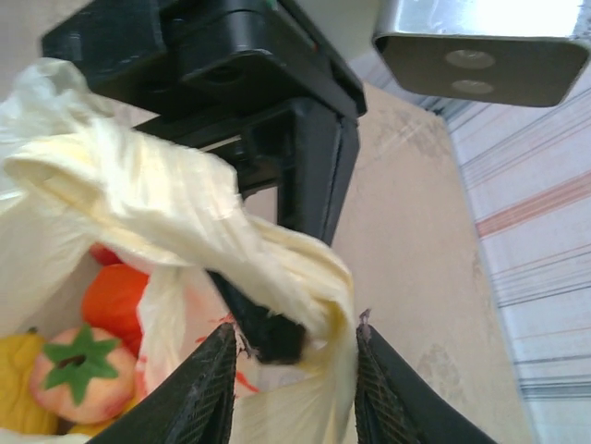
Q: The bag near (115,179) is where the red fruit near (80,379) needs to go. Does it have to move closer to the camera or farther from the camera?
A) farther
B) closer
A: B) closer
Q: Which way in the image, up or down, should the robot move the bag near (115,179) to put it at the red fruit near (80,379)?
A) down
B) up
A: A) down
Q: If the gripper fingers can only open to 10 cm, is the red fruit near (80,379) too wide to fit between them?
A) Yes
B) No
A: B) No
